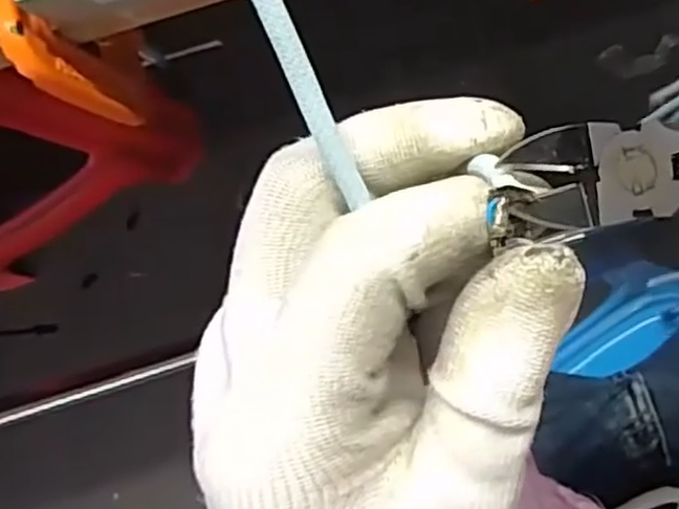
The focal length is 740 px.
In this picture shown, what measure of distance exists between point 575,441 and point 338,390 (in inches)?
13.30

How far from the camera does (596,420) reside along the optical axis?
42.9 centimetres

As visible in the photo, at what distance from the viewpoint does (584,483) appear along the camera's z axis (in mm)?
422

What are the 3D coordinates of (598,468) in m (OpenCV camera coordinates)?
(0.149, 0.122, 0.421)

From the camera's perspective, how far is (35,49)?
29.3 centimetres

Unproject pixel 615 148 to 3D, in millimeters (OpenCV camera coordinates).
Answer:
(52, -20, 132)

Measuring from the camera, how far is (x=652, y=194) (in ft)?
0.435

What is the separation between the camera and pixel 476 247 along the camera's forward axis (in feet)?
0.447

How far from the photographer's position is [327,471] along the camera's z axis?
0.452 feet

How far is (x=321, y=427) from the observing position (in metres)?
0.135

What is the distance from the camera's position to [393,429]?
0.478ft

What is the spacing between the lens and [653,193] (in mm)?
133

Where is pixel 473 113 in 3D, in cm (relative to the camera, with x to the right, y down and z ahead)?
(2.7, -2.8, 14.5)
